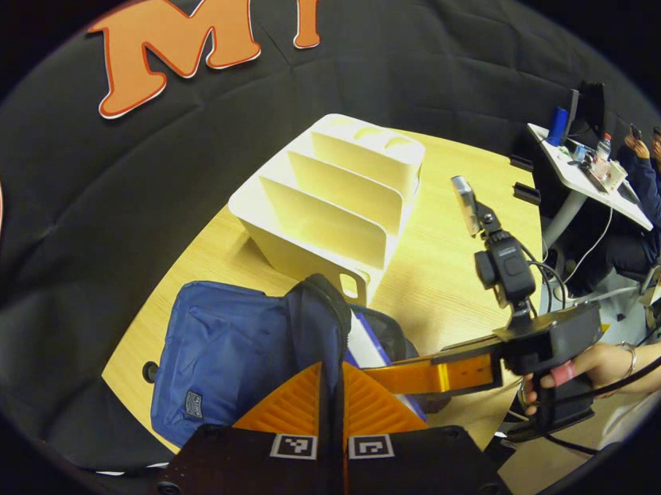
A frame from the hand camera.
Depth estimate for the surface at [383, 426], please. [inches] The surface at [383, 426] sits about 3 inches away.
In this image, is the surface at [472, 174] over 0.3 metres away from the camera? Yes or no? Yes.
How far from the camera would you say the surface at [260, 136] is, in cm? Roughly 62 centimetres from the viewpoint.
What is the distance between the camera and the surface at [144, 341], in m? 0.44 metres.
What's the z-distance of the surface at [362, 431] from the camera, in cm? 7 centimetres or so.
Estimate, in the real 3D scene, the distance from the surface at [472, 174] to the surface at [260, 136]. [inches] Approximately 24 inches.
